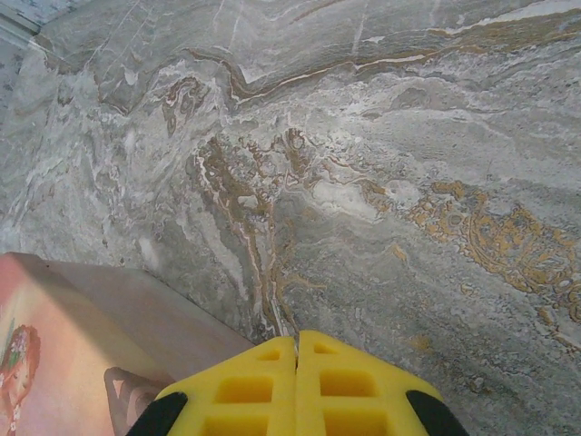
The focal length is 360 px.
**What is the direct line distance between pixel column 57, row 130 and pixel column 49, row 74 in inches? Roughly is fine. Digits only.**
4

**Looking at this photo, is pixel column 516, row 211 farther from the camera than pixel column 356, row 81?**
no

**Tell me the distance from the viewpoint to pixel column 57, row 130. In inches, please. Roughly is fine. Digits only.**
16

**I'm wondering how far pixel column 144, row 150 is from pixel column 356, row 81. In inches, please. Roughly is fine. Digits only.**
7

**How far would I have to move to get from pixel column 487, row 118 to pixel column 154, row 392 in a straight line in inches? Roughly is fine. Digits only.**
6

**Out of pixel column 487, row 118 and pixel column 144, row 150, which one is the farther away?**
pixel column 144, row 150

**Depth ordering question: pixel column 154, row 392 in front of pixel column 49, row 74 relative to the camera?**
yes

